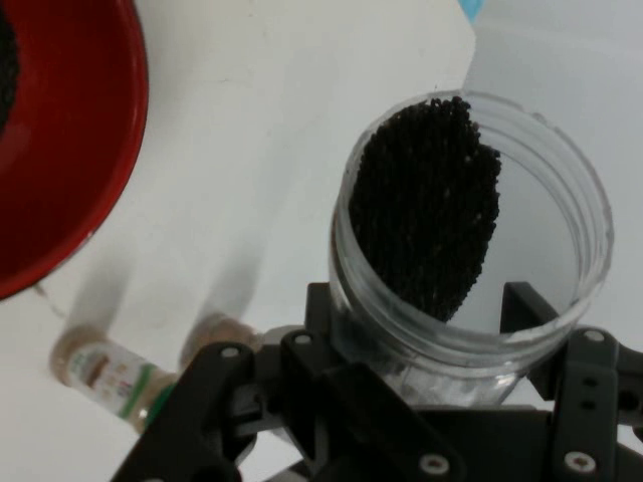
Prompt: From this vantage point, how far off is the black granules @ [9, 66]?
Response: 26.6 centimeters

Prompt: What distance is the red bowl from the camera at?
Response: 27.9 centimeters

